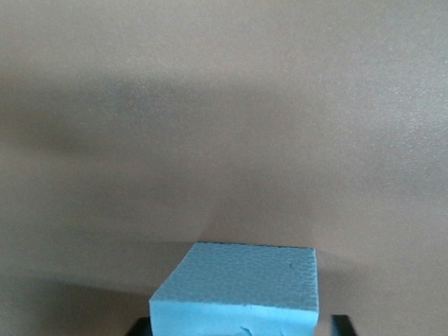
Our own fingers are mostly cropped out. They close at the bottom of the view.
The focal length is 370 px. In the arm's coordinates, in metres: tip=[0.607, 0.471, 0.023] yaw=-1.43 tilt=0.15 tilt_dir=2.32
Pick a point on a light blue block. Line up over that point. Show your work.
Light blue block: at (234, 311)
Spot straight below the gripper: (243, 327)
Offset right in the picture ≈ 0.004 m
Offset up in the picture ≈ 0.028 m
Picture right, in the arm's axes = (cos(yaw), sin(yaw)) = (cos(-1.43), sin(-1.43)) = (0.140, -0.990)
Picture up, in the arm's axes = (-sin(yaw), cos(yaw)) = (0.990, 0.140)
Move = offset right × picture right + offset up × picture up = 0.004 × (0.140, -0.990) + 0.028 × (0.990, 0.140) = (0.028, 0.000) m
New position = tip + move = (0.607, 0.471) + (0.028, 0.000) = (0.635, 0.471) m
Length of the move = √(0.028² + 0.000²) = 0.028 m
Lined up to begin with (within 0.02 m)? 0.028 ≥ 0.02, so no
